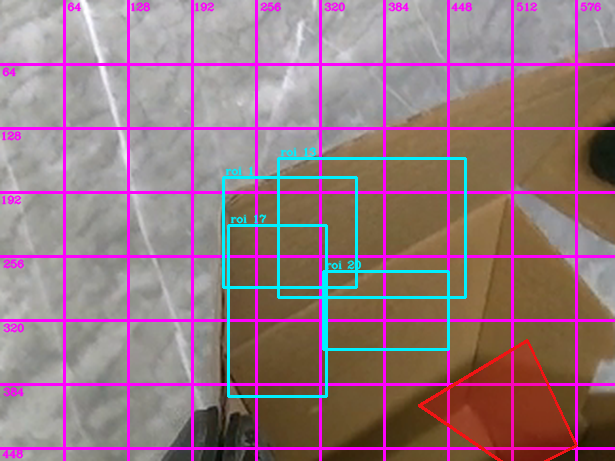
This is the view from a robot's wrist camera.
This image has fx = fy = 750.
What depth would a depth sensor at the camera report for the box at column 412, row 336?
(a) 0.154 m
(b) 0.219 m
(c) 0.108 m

b

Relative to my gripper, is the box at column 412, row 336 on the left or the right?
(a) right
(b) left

a

